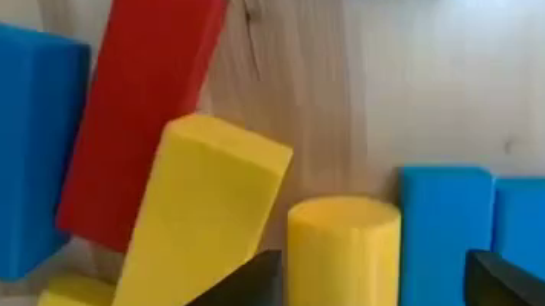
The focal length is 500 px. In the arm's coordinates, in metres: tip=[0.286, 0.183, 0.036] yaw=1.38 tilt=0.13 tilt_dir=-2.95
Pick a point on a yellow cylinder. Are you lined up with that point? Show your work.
Yellow cylinder: at (343, 228)
Going straight down, the gripper lands at: (372, 252)
Gap right in the picture ≈ -0.007 m
Gap up in the picture ≈ 0.006 m
Picture right, in the arm's axes = (cos(yaw), sin(yaw)) = (cos(1.38), sin(1.38)) = (0.190, 0.982)
Picture up, in the arm's axes = (-sin(yaw), cos(yaw)) = (-0.982, 0.190)
Move = gap right × picture right + gap up × picture up = -0.007 × (0.190, 0.982) + 0.006 × (-0.982, 0.190) = (-0.007, -0.006) m
Goal = tip + move = (0.286, 0.183) + (-0.007, -0.006) = (0.279, 0.177) m
Length of the move = √((-0.007)² + (-0.006)²) = 0.009 m
Lined up (within 0.02 m)? 0.009 < 0.02, so yes
